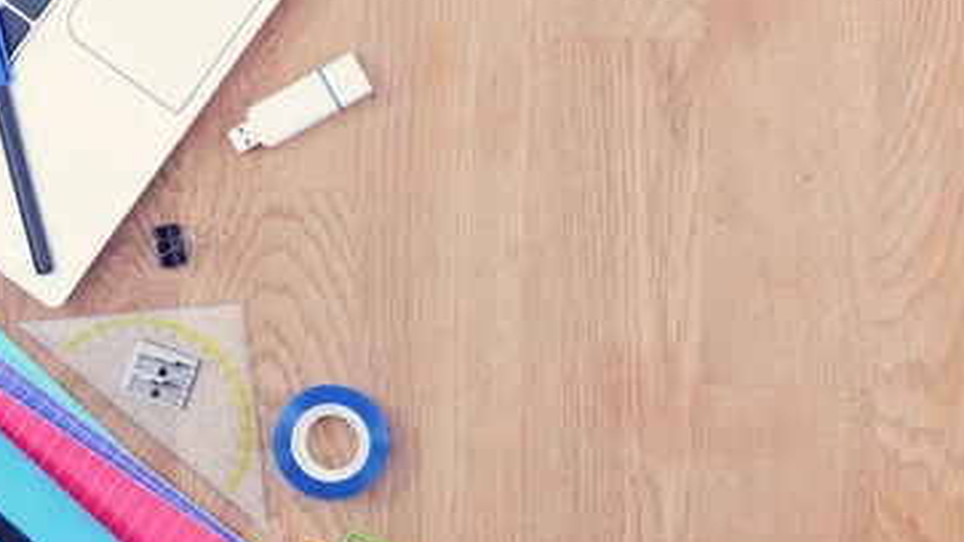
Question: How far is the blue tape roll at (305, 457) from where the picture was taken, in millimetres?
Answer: ~1043 millimetres

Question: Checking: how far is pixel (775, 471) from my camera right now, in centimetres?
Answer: ~106.0 centimetres

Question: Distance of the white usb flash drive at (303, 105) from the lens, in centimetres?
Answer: ~104.4 centimetres

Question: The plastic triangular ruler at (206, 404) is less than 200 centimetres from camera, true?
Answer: yes

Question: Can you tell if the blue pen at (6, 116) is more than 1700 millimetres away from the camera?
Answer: no

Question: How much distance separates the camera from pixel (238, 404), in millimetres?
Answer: ~1050 millimetres

